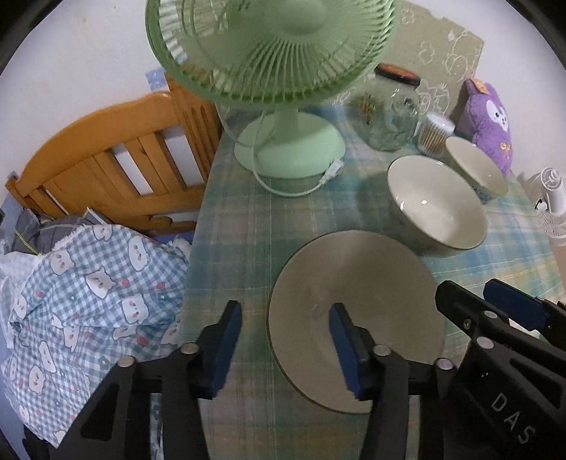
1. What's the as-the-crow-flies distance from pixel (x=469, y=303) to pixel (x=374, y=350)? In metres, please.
0.058
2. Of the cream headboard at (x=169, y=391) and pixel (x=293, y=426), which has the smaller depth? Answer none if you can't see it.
none
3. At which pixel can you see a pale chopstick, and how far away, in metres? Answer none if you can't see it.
none
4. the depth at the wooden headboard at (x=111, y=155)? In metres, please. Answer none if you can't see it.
0.423
